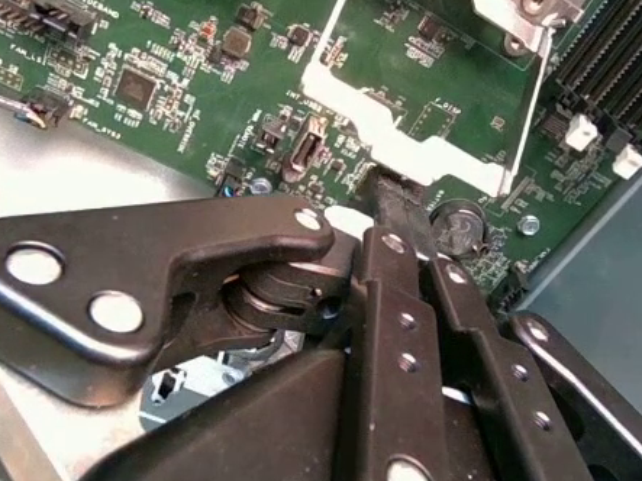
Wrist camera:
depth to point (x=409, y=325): 94 mm
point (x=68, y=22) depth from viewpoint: 170 mm
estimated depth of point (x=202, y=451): 61 mm
